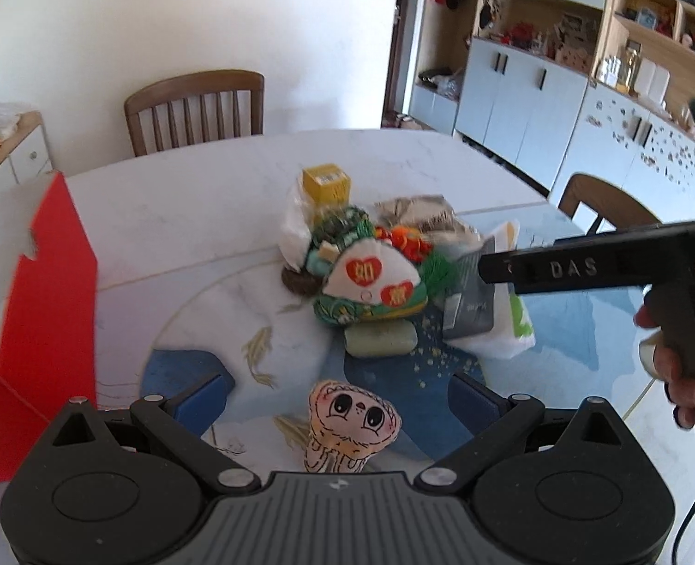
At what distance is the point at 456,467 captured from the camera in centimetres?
6.2

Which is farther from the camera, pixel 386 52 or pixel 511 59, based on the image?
pixel 511 59

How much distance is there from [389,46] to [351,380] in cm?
134.0

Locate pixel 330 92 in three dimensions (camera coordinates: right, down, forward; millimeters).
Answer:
(-60, -721, 1171)

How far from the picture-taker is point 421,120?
2804 mm

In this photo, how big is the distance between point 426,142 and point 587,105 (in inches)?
65.38

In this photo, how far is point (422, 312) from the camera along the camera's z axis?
10.92 inches

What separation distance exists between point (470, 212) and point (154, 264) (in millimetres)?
359

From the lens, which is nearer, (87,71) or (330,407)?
(330,407)

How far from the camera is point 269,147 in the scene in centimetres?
48.6

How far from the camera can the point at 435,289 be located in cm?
28.3

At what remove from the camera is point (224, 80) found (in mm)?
895

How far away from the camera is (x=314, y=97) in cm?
115.7

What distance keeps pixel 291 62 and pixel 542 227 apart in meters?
1.033

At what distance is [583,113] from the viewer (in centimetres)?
145.3

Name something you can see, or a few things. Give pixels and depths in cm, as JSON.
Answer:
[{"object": "small plush doll", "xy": [352, 427], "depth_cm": 17.0}, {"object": "counter", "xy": [180, 226], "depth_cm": 33.3}, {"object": "red box", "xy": [51, 309], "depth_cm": 15.5}]

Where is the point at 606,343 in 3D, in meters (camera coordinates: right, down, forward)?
(0.257, 0.058, 0.268)

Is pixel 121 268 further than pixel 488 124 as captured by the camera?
No
